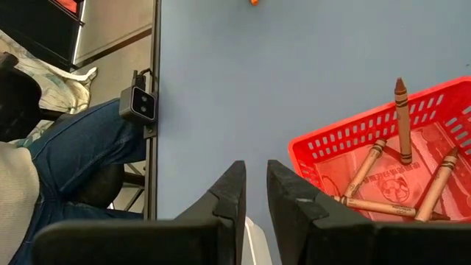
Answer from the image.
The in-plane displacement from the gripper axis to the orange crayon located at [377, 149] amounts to 12.9cm right and 4.3cm down.
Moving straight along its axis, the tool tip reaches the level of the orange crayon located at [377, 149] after 11.5cm.
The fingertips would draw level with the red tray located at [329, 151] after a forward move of 12.4cm.
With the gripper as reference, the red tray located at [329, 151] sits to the right.
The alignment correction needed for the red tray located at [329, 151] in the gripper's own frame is 8.7cm right and 4.8cm down.
